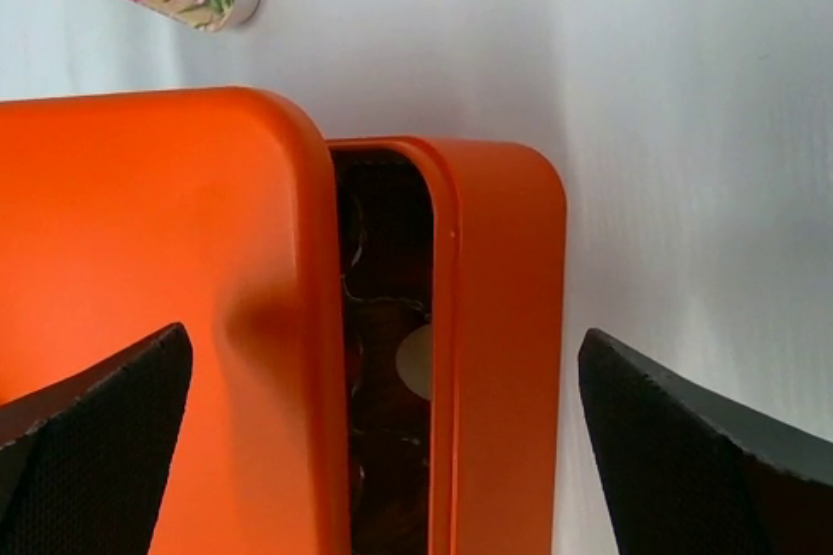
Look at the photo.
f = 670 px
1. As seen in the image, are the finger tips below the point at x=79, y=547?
No.
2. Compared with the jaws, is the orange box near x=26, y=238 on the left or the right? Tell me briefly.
To center on the orange box near x=26, y=238, the arm must translate left.
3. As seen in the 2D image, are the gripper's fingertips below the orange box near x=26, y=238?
Yes.
